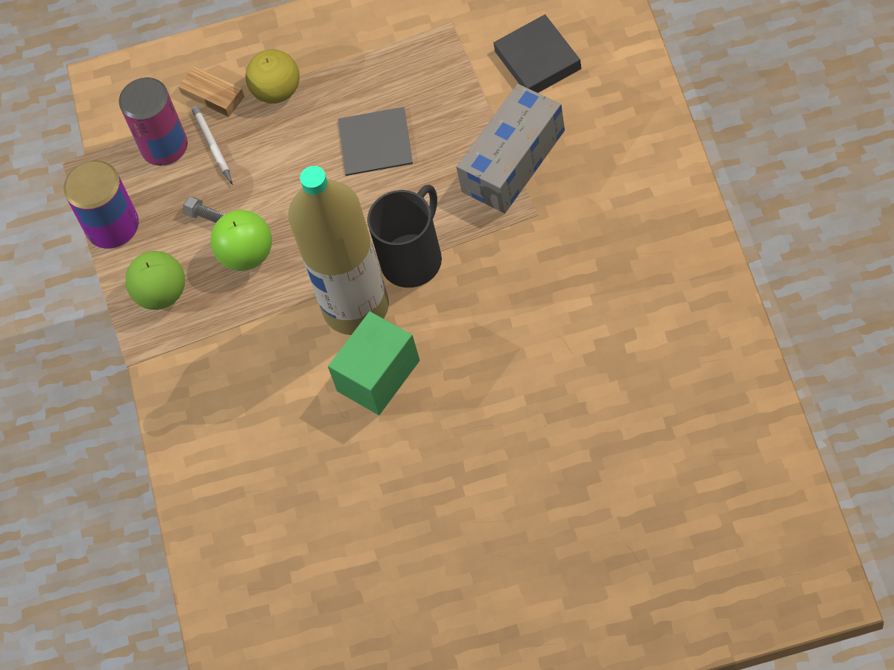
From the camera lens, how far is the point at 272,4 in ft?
13.25

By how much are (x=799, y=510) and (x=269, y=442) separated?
2.172 feet

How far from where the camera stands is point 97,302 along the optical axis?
3773 millimetres

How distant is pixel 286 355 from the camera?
272.6 cm

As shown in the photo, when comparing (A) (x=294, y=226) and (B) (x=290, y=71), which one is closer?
(A) (x=294, y=226)

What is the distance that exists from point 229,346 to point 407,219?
284mm

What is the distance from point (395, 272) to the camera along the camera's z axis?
2.72 meters

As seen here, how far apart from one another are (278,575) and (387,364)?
0.953ft

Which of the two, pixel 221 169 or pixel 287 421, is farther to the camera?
pixel 221 169

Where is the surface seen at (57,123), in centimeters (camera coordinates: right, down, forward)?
(-72.7, -39.6, 396.9)

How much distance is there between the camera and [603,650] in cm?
248.8

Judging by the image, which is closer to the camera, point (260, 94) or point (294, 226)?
point (294, 226)

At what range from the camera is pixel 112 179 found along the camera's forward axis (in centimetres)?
275.3

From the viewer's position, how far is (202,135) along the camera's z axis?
2.90 metres

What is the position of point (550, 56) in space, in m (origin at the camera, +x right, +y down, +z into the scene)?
(0.139, -0.375, 2.866)

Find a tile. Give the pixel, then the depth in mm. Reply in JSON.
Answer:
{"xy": [375, 141], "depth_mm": 2859}

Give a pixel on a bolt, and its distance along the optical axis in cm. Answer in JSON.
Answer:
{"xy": [200, 210], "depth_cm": 282.4}

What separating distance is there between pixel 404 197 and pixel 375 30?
1.164ft

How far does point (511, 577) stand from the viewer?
254.5cm
